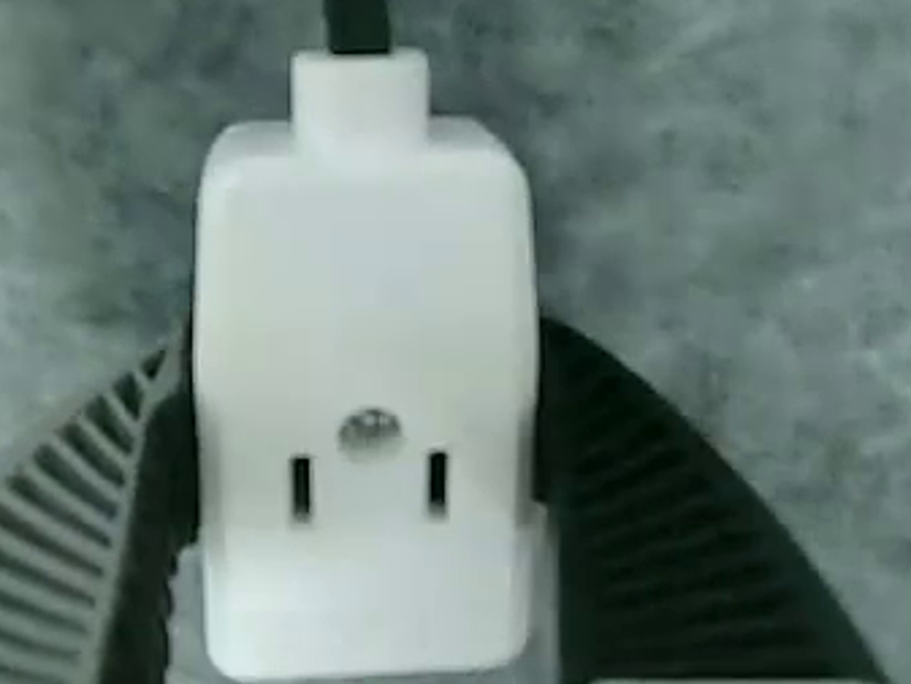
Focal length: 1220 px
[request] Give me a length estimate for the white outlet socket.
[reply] In the real world, the longest dimension of the white outlet socket is about 5.4 centimeters.
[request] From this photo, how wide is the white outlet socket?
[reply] Side to side, the width of the white outlet socket is about 2.9 centimeters.
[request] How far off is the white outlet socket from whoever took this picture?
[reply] As far as I can tell, the white outlet socket is 10.3 centimeters from the camera.
